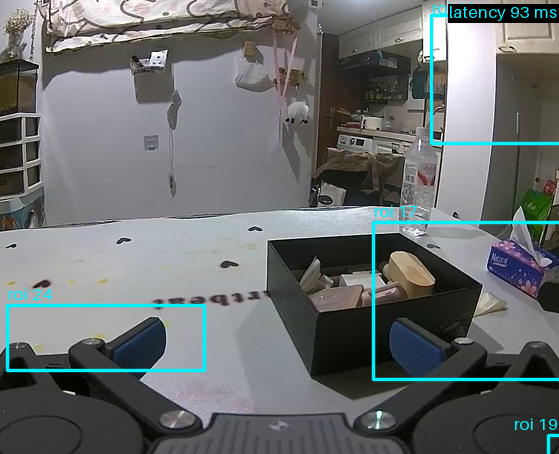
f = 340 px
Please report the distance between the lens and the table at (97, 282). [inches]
16.6 inches.
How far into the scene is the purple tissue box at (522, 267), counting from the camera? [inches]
16.8 inches.
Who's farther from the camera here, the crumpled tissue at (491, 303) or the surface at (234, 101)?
The surface at (234, 101).
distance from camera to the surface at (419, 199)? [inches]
25.6 inches.
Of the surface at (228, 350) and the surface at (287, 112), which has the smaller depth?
The surface at (228, 350).
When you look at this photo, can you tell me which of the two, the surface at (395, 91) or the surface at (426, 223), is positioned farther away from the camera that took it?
The surface at (395, 91).
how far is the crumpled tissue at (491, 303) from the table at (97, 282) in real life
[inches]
21.3 inches.
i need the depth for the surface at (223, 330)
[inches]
13.6 inches.
